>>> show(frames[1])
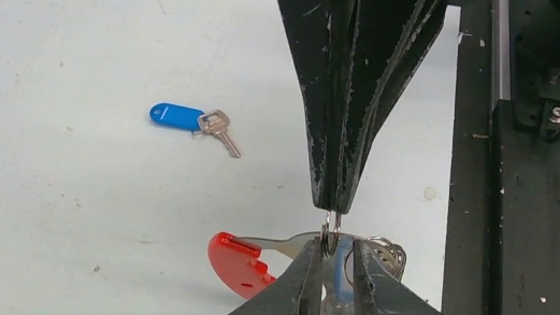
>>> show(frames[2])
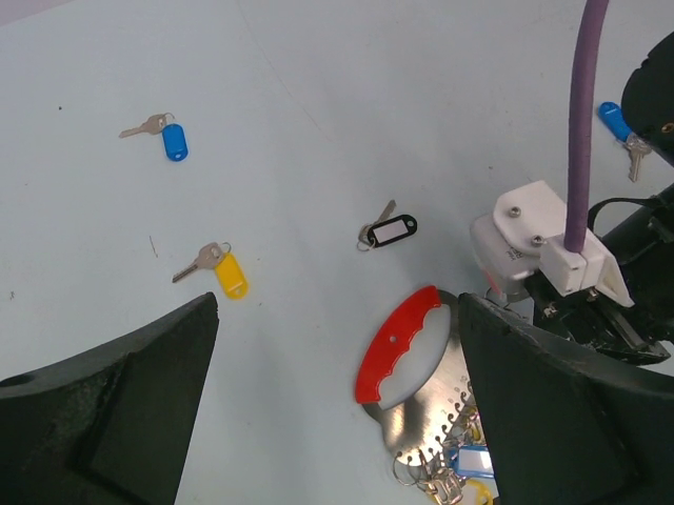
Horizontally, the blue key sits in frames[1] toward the left.
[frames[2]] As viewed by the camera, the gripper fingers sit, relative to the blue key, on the left.
